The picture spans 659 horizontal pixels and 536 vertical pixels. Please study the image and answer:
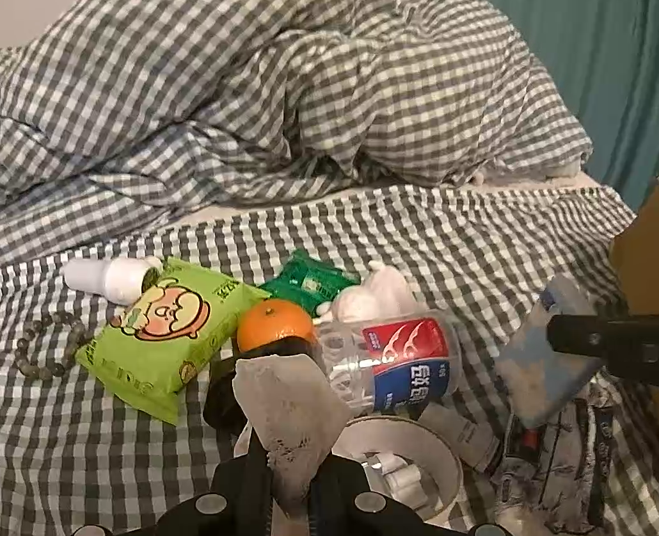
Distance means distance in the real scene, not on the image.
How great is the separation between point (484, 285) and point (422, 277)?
0.06m

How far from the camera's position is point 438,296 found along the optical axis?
34.5cm

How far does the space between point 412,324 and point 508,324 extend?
129mm

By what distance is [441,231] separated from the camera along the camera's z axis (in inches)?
16.34

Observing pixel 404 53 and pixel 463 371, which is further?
pixel 404 53

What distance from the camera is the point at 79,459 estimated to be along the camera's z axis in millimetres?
202

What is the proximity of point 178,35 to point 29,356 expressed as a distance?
0.33 meters

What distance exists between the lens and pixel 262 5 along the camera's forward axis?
12.79 inches

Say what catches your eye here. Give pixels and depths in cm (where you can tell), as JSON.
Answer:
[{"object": "white paper bowl", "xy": [428, 453], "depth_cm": 22.6}, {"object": "pale grey sock", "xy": [291, 402], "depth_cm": 10.0}, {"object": "rumpled checked duvet", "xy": [237, 82], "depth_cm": 37.5}, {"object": "clear bottle", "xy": [396, 364]}, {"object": "white bottle", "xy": [109, 274], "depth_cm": 30.7}, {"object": "printed pouch", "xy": [556, 466], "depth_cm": 19.5}]

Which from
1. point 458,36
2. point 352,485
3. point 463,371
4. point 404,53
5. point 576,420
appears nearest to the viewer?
point 352,485

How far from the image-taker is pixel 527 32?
135.4 cm

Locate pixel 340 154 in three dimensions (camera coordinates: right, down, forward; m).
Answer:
(0.013, -0.121, 0.408)

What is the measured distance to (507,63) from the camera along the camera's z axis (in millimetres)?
463

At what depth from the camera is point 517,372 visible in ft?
0.67

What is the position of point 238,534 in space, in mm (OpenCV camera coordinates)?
(-18, 54, 66)

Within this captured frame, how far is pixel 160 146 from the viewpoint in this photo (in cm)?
40.0

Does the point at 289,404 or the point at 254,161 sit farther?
the point at 254,161

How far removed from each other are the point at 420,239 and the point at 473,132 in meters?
0.15
